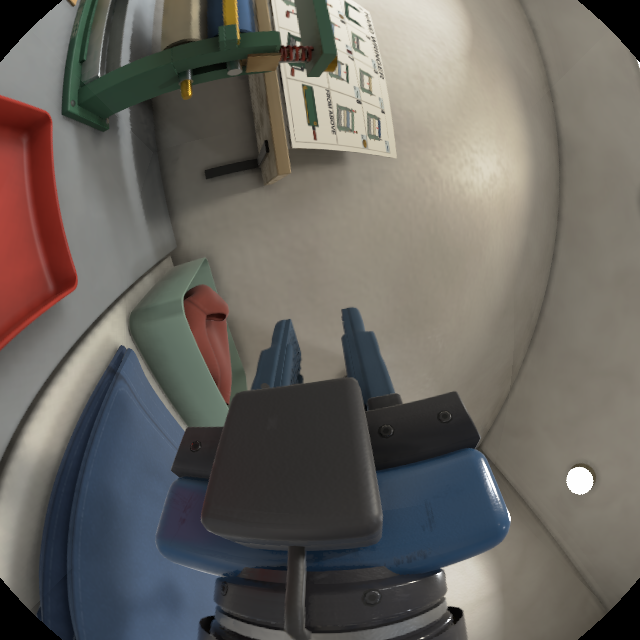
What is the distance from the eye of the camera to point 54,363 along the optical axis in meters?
0.09

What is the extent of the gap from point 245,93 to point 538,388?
1.99 metres

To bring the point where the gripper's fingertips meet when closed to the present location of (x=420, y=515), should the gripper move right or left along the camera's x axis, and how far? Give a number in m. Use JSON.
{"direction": "right", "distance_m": 0.022}

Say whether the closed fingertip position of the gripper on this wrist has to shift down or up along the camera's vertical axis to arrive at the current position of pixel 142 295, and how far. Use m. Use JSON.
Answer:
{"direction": "up", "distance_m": 0.042}

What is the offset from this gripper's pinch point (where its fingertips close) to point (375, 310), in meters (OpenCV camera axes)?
(0.152, -0.034, 0.507)

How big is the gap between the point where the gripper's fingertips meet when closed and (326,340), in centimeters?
50.4

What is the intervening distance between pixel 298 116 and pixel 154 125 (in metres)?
0.33

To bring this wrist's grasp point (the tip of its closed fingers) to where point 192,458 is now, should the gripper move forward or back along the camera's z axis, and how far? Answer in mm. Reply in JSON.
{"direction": "back", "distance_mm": 95}

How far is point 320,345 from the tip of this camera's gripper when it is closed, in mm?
507

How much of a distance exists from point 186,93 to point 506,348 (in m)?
1.50

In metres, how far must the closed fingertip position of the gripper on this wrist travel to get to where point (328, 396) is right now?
0.11

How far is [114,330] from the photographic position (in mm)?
202

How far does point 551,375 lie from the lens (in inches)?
40.25

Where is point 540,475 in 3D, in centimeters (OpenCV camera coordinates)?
(163.8, 115.5, 104.6)

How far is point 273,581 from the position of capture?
0.03 m

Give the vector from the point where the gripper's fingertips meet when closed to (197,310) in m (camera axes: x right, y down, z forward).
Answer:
(-0.174, -0.021, 0.163)

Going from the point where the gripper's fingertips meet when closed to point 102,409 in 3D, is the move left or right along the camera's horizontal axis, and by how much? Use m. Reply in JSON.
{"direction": "left", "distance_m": 0.164}

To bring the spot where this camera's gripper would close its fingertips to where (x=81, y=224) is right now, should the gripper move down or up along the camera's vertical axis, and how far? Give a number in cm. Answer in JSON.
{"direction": "up", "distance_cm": 9.2}

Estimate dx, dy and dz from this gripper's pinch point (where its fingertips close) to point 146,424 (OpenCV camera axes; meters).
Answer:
(-0.165, 0.091, 0.022)

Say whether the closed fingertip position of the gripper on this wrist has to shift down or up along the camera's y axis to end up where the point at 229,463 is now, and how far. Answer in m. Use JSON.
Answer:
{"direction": "down", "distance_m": 0.020}
